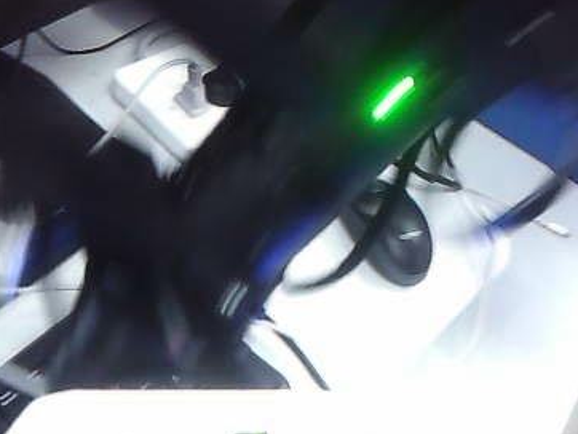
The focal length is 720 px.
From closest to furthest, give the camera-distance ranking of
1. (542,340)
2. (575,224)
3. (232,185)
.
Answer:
(232,185)
(542,340)
(575,224)

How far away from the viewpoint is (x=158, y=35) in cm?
72.4

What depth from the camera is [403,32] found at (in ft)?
0.706

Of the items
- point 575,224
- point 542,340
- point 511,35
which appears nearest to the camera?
point 511,35

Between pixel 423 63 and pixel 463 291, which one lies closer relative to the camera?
pixel 423 63

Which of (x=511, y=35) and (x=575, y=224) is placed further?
(x=575, y=224)

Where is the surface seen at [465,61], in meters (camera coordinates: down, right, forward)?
(-0.044, 0.050, 0.214)

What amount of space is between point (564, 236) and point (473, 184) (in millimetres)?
107

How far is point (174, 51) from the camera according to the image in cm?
66.9

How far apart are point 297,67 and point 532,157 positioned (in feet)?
2.193

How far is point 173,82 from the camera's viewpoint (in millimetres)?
642

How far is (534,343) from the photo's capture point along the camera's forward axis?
25.86 inches

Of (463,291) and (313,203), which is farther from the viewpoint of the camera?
(463,291)

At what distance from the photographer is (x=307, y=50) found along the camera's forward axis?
22.0 cm

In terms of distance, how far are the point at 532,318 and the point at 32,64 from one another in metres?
0.509

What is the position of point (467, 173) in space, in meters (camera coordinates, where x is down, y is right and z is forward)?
(-0.046, 0.190, 0.787)

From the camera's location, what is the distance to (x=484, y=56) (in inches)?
8.35

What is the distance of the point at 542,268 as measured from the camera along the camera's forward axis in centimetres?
72.3

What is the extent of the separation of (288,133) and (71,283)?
32.5cm

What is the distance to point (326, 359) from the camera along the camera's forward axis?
53.0 cm

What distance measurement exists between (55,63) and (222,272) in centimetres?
47.0

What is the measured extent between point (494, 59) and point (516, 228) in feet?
1.869

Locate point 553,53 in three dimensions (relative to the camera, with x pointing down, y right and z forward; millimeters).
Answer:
(-45, 73, 209)
